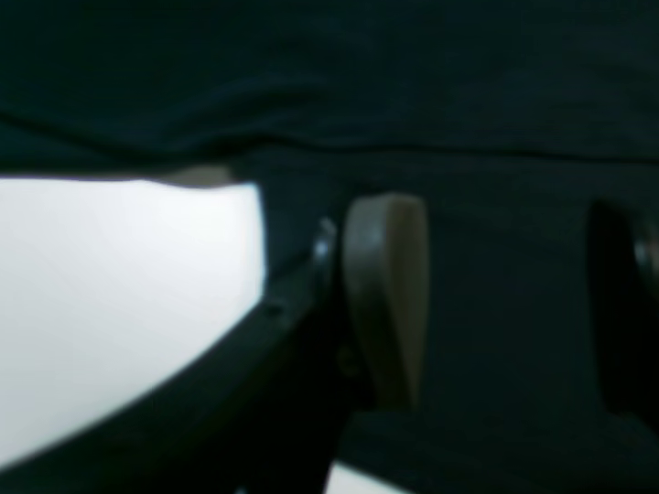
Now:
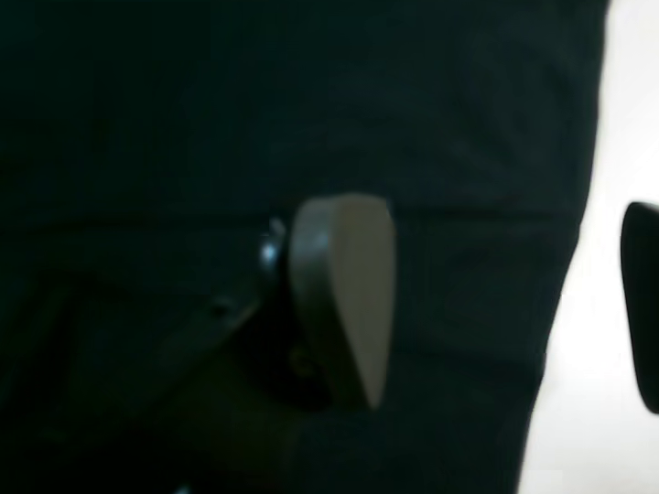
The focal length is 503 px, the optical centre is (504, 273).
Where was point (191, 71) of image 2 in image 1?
[453, 19]
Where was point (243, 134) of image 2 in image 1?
[496, 76]
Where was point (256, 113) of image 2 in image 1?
[507, 58]
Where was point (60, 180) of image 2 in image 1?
[354, 108]
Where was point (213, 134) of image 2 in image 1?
[472, 75]
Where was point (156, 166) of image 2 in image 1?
[427, 100]
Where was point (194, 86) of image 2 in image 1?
[456, 32]
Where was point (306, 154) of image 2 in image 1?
[549, 97]
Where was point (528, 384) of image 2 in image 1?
out of view
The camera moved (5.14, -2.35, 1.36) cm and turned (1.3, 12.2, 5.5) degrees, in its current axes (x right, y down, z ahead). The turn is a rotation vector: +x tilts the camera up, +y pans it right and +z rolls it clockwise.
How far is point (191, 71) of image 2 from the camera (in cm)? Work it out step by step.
In image 1: (453, 19)
Lens distortion: small
With the camera's turn undone = (453, 19) rotated by (-1.3, -12.2, -5.5) degrees = (317, 32)
Parallax in x = 317 - 191 = 126 px
Pixels from centre = 317 - 504 = -187 px
Depth = (focal length · move right - pixels from centre · move ahead) / parallax = (503 · 5.14 - (-187) · 1.36) / 126 = (2585.42 - (-254.32)) / 126 = 2839.74 / 126 = 22.5 cm
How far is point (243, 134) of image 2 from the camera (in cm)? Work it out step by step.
In image 1: (496, 76)
Lens distortion: small
With the camera's turn undone = (496, 76) rotated by (-1.3, -12.2, -5.5) degrees = (369, 90)
Parallax in x = 369 - 243 = 126 px
Pixels from centre = 369 - 504 = -135 px
Depth = (focal length · move right - pixels from centre · move ahead) / parallax = (503 · 5.14 - (-135) · 1.36) / 126 = (2585.42 - (-183.6)) / 126 = 2769.02 / 126 = 22.0 cm
